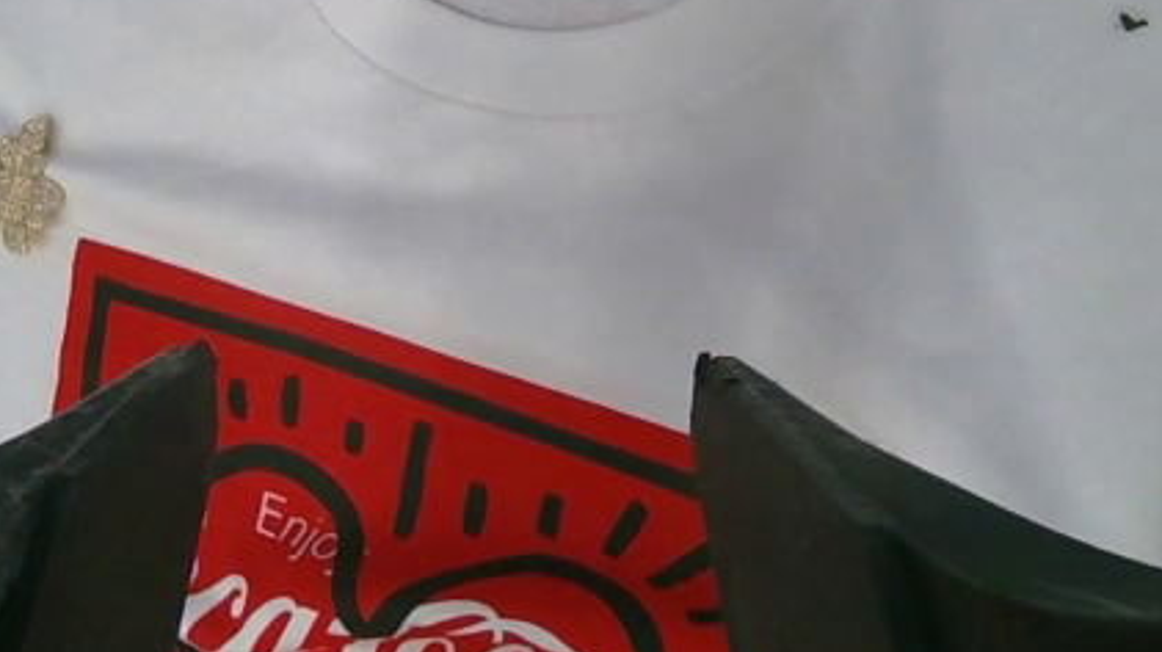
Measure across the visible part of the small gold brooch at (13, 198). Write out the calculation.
Physical size ≈ 3.8 cm
Edges: (1, 138), (24, 252)
Size in the image = √((24 − 1)² + (252 − 138)²) = 116 px
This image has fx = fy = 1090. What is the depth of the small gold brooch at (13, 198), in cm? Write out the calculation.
Distance from the camera = focal length × physical size / size in the image = 1090 × 3.8 / 116 = 35.7 cm
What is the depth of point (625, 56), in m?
0.273
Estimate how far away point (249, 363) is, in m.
0.320
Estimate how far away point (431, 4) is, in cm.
29.1
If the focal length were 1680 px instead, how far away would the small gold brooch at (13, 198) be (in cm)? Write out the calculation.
Distance from the camera = focal length × physical size / size in the image = 1680 × 3.8 / 116 = 55.0 cm
